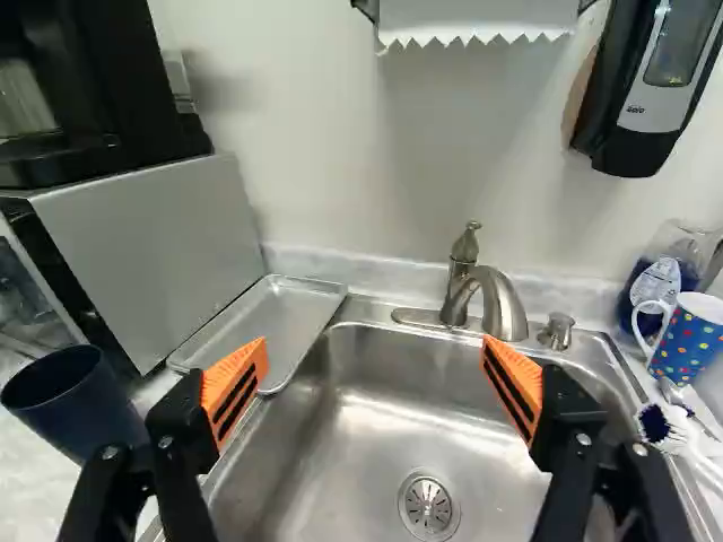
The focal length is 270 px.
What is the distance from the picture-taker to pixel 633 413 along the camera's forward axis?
39.6 cm

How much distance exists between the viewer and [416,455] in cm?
55.3

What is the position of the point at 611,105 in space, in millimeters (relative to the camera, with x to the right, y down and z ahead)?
(321, -237, 350)

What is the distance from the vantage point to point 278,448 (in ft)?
1.466

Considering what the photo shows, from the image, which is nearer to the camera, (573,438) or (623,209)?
(573,438)

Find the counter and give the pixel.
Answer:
(33, 492)

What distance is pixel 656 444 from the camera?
1.109 feet

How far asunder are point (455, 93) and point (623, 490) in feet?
1.787

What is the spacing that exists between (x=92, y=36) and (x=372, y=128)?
41.3 cm

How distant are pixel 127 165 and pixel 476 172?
57.8cm

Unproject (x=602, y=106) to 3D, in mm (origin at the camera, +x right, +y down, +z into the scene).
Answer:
(321, -244, 364)

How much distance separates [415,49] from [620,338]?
0.661m

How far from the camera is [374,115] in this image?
512 millimetres

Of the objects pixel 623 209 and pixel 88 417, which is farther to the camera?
pixel 623 209

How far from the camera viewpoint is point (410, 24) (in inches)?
11.17

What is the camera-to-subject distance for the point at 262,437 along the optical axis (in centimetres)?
40.8

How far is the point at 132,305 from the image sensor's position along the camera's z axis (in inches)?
15.87

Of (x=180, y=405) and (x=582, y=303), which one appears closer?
(x=180, y=405)
